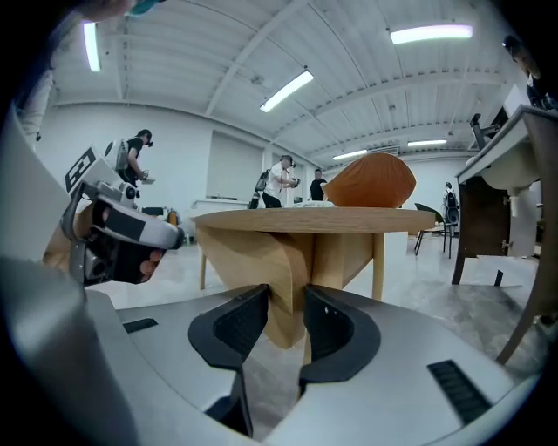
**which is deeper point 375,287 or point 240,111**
point 240,111

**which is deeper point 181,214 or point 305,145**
point 305,145

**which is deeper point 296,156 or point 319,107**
point 296,156

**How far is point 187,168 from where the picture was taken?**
2.15 meters

